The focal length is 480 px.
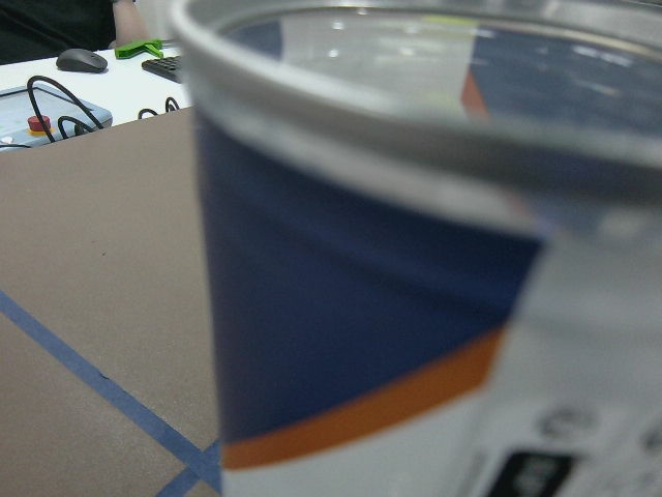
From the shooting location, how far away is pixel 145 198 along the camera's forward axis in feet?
1.449

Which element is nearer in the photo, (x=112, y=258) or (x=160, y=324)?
(x=160, y=324)

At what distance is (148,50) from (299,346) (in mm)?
1318

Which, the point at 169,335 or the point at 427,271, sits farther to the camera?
the point at 169,335

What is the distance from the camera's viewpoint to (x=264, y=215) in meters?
0.148

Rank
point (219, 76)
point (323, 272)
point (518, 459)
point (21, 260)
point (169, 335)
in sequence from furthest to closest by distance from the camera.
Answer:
point (21, 260) > point (169, 335) > point (219, 76) > point (323, 272) > point (518, 459)

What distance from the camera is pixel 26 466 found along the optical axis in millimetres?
227

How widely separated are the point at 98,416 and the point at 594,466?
0.235m

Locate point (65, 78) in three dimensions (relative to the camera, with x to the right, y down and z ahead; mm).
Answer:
(-555, -361, 1001)

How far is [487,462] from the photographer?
0.107 m

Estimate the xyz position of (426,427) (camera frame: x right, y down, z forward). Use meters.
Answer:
(0.022, 0.041, 0.112)

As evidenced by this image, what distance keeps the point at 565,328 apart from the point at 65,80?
1.133 m

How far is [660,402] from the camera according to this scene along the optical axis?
0.356ft

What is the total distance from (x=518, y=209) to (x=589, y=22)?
0.179m

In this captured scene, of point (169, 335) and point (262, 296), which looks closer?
point (262, 296)

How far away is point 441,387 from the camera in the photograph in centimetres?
11.3

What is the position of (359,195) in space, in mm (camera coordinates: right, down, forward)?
(8, -16, 136)

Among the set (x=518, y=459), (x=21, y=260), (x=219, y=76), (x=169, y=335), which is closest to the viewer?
(x=518, y=459)

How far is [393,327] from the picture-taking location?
0.388 feet

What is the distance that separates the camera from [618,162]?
145 mm

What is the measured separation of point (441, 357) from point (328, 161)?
6.7 cm

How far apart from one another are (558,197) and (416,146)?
0.141ft

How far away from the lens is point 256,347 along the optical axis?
0.144m
